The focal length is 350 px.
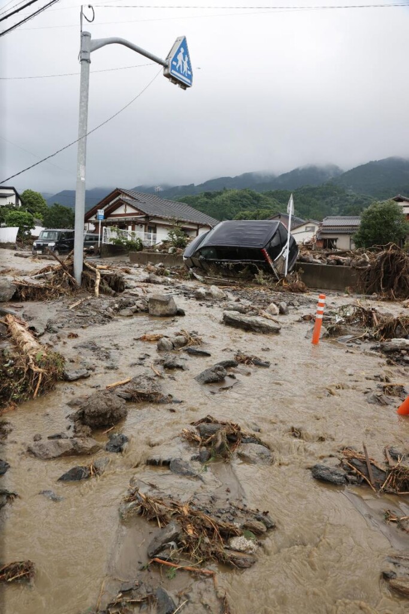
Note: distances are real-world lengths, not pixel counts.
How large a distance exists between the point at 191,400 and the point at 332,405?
1526mm

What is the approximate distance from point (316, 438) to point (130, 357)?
2722mm

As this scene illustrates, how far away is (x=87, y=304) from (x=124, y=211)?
86.6 ft

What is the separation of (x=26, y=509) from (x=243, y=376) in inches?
113

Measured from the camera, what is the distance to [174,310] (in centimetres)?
745

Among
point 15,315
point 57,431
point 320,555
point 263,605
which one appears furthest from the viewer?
point 15,315

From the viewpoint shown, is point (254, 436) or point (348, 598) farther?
point (254, 436)

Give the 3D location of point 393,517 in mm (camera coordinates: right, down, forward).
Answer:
(1236, 1371, 2305)

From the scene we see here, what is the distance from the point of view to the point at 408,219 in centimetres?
3216

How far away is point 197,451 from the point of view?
112 inches

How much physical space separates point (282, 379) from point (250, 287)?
287 inches

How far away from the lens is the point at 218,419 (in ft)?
11.0

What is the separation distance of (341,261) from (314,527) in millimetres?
14934

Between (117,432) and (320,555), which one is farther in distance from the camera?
(117,432)

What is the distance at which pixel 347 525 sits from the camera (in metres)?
2.21

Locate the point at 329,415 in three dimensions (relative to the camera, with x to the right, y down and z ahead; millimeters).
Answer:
(1269, 1102, 3576)

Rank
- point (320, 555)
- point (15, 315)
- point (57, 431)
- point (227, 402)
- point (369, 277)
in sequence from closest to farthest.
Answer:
point (320, 555), point (57, 431), point (227, 402), point (15, 315), point (369, 277)

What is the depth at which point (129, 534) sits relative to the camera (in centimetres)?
203

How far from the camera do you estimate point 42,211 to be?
51.4 m

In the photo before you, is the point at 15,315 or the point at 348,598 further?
the point at 15,315

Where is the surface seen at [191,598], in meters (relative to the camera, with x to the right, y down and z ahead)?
(-0.06, 1.37, 1.66)

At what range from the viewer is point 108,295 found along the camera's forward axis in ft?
27.5

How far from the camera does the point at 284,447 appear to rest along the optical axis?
9.88 ft
